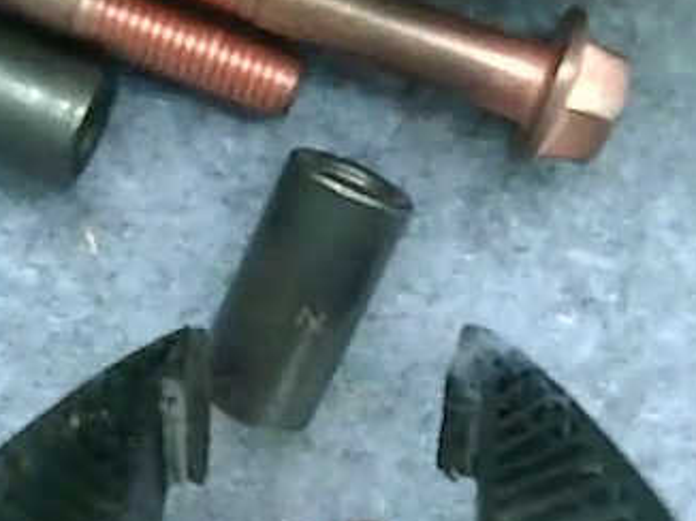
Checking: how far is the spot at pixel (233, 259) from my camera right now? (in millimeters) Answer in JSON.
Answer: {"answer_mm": 136}
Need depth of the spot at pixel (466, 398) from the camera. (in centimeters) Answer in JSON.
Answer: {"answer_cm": 11.5}
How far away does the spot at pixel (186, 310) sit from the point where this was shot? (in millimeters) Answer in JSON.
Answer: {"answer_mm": 138}
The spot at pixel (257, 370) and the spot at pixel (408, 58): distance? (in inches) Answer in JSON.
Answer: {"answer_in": 1.7}
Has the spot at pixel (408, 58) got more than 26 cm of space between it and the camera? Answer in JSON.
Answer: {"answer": false}
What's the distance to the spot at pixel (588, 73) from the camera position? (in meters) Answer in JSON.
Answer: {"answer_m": 0.112}
